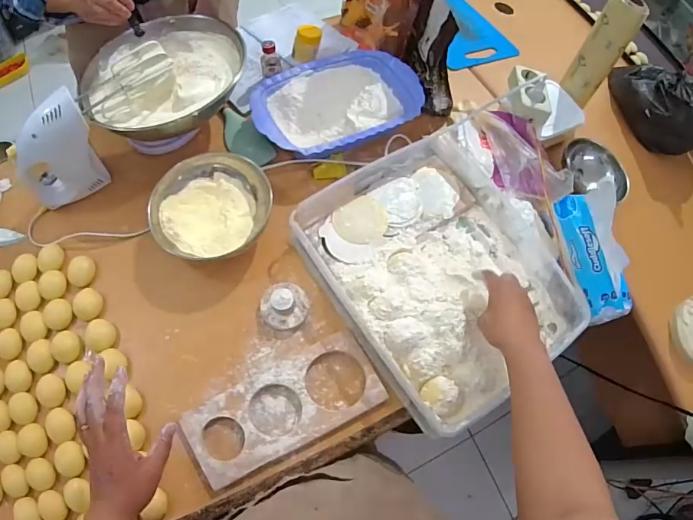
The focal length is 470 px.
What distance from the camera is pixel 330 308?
641 millimetres

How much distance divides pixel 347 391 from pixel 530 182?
436mm

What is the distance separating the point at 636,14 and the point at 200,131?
2.450 feet

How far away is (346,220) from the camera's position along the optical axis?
67.0 cm

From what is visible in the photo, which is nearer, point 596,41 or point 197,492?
point 197,492

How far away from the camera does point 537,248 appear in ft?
2.244

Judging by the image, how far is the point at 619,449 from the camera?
1.156 metres

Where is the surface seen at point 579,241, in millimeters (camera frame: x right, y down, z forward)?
(343, -38, 639)

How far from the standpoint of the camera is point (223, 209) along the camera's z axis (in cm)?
66.3

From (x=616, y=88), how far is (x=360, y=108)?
58.6 centimetres

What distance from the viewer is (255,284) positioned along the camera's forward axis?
0.648 meters

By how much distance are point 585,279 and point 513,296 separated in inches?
6.93

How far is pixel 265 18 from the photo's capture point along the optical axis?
0.862 m

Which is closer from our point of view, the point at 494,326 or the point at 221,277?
the point at 494,326

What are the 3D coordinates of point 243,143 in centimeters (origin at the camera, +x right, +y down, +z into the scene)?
(-16.1, -19.1, 73.2)

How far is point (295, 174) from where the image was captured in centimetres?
73.2

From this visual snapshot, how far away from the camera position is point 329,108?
0.756 m

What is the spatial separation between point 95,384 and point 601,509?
0.481 metres

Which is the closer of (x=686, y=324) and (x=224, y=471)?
(x=224, y=471)

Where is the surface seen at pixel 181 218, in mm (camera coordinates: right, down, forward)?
(-234, -64, 648)

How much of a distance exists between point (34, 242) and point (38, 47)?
6.284 ft
